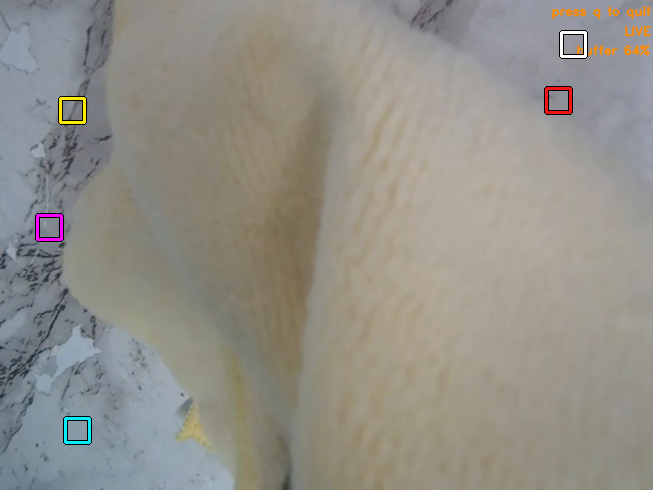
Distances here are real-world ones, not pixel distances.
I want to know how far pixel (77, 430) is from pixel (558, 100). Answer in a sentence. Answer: As the crow flies, pixel (77, 430) to pixel (558, 100) is 8.0 inches.
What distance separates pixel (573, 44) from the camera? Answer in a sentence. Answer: From the lens, pixel (573, 44) is about 5.2 inches away.
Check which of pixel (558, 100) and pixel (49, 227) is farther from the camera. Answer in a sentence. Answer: Checking pixel (558, 100) against pixel (49, 227), the farther from the camera turns out to be pixel (49, 227).
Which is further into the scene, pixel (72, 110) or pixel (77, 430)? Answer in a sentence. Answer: Comparing how far pixel (72, 110) and pixel (77, 430) are from the camera, the farther is pixel (77, 430).
